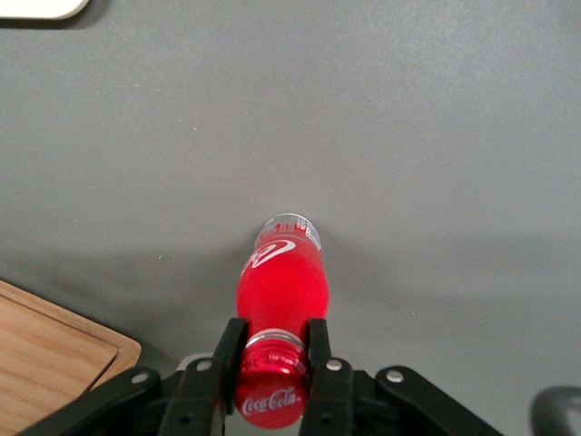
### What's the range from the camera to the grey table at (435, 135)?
It's 28.2 cm away.

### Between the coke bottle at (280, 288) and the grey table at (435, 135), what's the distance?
approx 19.7 cm

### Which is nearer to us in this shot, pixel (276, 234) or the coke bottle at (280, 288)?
The coke bottle at (280, 288) is nearer the lens.

